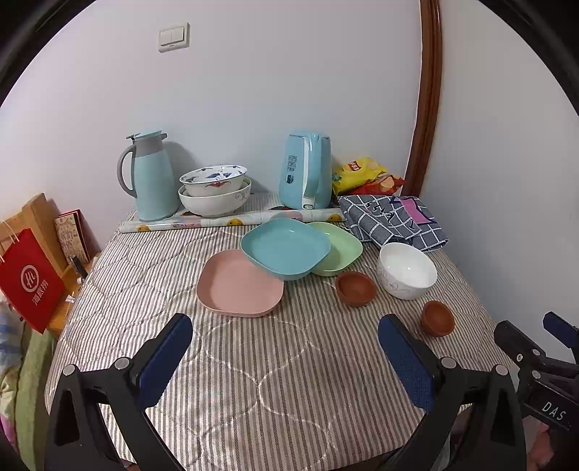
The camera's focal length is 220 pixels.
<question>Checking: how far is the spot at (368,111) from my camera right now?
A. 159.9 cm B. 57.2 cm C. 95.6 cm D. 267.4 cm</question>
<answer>B</answer>
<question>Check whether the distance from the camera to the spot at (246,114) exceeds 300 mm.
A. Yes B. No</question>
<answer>A</answer>
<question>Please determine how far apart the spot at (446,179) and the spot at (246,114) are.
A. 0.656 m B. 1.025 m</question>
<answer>A</answer>
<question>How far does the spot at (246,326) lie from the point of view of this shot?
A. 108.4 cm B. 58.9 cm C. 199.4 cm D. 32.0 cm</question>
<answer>D</answer>
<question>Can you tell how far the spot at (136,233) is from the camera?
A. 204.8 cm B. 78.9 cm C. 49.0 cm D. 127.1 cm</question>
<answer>C</answer>
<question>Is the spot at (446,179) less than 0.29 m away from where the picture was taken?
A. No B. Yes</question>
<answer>A</answer>
